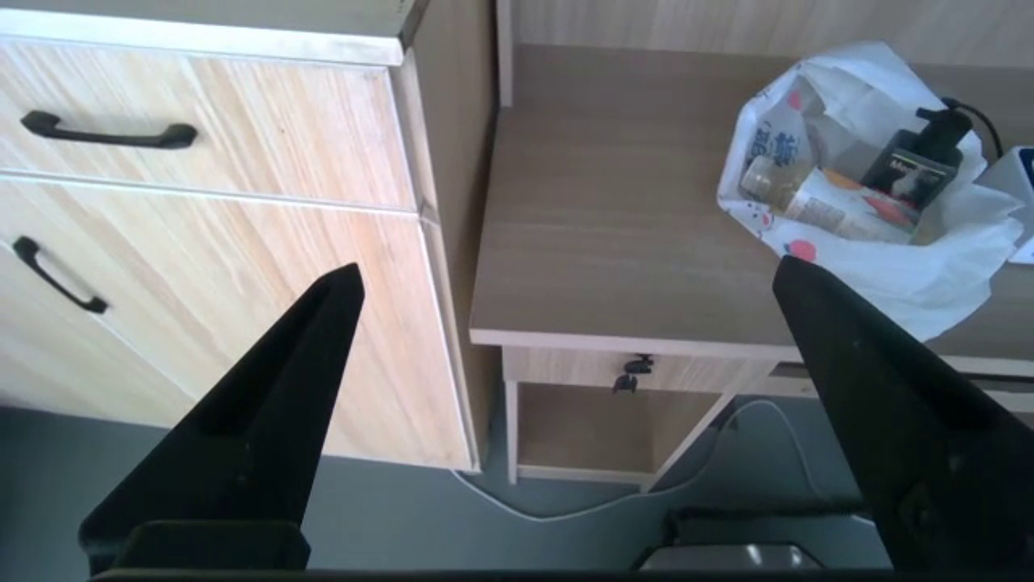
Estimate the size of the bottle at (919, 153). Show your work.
True size: about 6.4 cm
Edges: (895, 135), (952, 178)
Apparent size = sqrt((952 - 895)^2 + (178 - 135)^2) = 71 px
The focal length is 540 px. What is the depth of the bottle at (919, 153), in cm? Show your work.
Distance = focal length * true size / apparent size = 540 * 6.4 / 71 = 48.7 cm
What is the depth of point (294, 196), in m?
0.44
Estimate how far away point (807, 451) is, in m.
1.17
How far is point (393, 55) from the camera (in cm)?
31.9
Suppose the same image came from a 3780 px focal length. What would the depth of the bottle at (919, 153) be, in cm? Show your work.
Distance = focal length * true size / apparent size = 3780 * 6.4 / 71 = 340.7 cm
